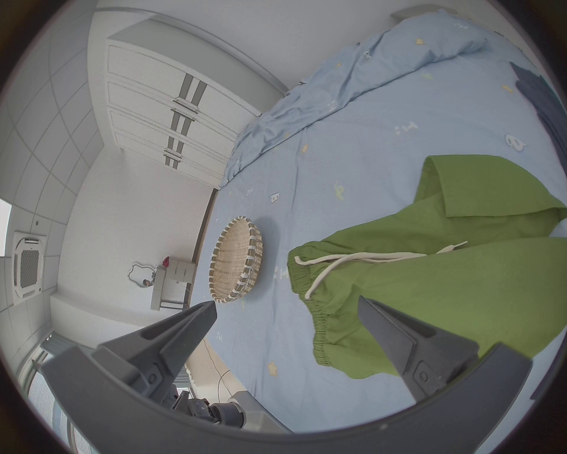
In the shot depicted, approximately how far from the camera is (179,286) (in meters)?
2.588

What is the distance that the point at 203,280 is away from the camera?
0.792 m

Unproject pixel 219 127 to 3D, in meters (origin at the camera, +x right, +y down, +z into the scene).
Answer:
(-0.565, -0.886, 1.160)

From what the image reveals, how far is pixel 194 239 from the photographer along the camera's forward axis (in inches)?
116.66

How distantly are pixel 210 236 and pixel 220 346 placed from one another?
0.668m

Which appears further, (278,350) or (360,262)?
(278,350)

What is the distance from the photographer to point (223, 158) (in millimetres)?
1565

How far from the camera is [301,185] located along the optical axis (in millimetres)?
422

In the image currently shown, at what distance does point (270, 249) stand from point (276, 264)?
55mm

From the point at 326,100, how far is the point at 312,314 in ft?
1.992

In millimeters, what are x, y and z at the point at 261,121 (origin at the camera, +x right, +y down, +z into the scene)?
(-116, -580, 734)

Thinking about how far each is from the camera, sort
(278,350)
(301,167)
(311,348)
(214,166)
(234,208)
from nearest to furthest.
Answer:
(311,348)
(278,350)
(301,167)
(234,208)
(214,166)

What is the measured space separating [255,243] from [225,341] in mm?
407

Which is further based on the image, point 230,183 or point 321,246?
point 230,183

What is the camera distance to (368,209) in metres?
0.256

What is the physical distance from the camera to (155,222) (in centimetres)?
240.9

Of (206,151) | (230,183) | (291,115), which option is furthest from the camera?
(206,151)

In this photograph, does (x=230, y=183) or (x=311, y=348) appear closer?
(x=311, y=348)

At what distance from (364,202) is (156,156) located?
242.1 cm

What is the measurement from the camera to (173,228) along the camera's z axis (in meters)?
2.659

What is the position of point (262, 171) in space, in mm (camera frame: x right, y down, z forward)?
(-93, -250, 659)

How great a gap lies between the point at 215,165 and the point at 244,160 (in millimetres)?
1122

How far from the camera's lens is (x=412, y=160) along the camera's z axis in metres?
0.209
